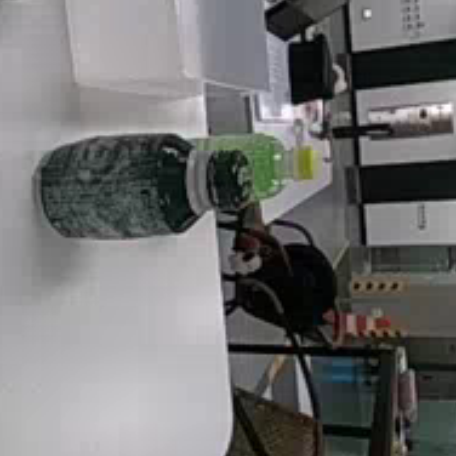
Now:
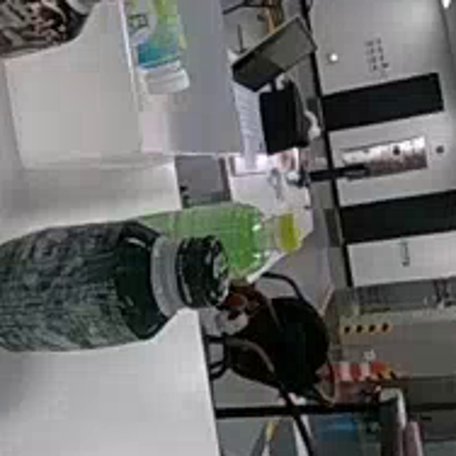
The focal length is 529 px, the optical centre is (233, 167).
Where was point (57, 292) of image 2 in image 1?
[107, 186]
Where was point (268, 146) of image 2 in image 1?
[293, 97]
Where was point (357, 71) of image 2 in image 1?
[390, 29]
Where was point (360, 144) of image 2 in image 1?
[386, 104]
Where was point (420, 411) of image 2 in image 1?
[421, 369]
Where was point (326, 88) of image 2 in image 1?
[356, 44]
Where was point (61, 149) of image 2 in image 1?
[112, 70]
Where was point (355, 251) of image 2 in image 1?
[371, 210]
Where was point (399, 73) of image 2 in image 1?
[433, 35]
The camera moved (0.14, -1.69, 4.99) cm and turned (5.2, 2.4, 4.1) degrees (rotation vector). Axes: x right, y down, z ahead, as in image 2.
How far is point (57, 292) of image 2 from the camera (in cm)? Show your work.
Match in image 1: (107, 186)
Lens distortion: small
With the camera's turn undone = (107, 186) rotated by (-5.2, -2.4, -4.1) degrees = (86, 245)
Parallax in y = 245 − 292 = -47 px
Pixels from centre = 245 − 167 = 78 px
Depth = (focal length × move down − pixels from centre × move ahead) ÷ parallax = (529 × (-1.69) − 78 × 4.99) ÷ (-47) = (-894.01 − 389.22) ÷ (-47) = -1283.23 ÷ (-47) = 27.3 cm
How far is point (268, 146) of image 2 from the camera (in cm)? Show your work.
Match in image 1: (293, 97)
Lens distortion: small
With the camera's turn undone = (293, 97) rotated by (-5.2, -2.4, -4.1) degrees = (267, 142)
Parallax in y = 142 − 146 = -4 px, too small to triangulate
Depth by eye ≈ 161.0 cm
